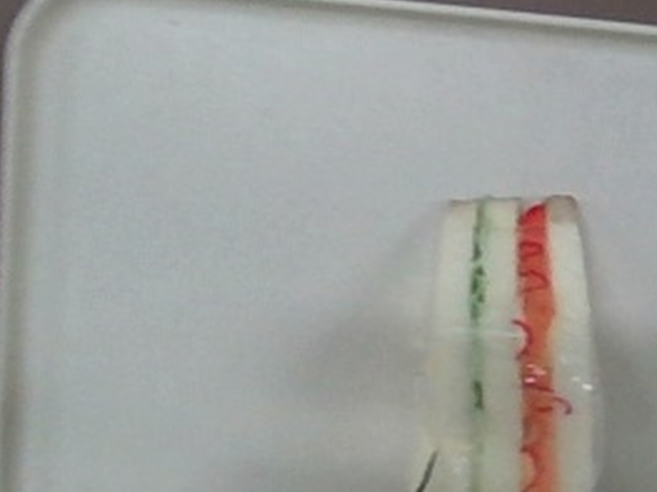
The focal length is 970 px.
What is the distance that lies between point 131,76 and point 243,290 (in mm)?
87

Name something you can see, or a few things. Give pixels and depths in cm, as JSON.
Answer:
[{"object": "tray", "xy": [201, 253], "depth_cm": 36.3}, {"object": "sandwich", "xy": [510, 423], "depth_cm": 29.0}]

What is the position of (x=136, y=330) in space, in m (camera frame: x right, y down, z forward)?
(-0.069, 0.031, 0.370)

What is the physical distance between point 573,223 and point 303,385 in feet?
0.380

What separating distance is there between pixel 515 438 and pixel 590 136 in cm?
11.6

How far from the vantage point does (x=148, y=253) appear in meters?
0.365

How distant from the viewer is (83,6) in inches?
14.05

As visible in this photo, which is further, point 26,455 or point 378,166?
point 26,455

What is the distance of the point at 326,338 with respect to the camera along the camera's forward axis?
36.0cm

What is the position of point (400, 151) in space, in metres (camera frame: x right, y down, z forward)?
(0.027, -0.034, 0.349)

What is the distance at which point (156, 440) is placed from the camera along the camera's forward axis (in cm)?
37.4

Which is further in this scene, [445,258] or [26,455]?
[26,455]

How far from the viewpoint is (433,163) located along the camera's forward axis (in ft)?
1.140

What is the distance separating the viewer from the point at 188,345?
0.368m

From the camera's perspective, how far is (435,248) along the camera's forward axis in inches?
13.74

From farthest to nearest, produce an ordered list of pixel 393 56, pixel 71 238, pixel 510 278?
pixel 71 238 → pixel 393 56 → pixel 510 278

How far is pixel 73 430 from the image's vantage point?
0.377m

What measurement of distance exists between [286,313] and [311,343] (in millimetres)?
14
